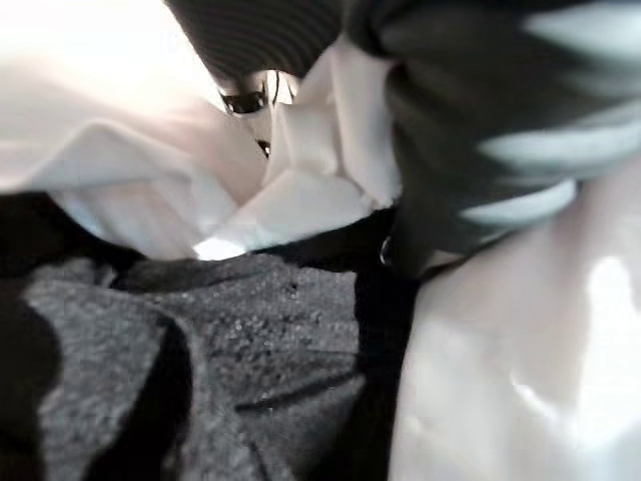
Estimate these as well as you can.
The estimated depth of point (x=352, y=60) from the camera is 81 mm.
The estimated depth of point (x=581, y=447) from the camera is 83 mm.
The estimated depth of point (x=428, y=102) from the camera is 72 mm.
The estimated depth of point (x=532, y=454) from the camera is 87 mm.
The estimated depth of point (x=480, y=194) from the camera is 79 mm.
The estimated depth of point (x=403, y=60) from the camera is 71 mm.
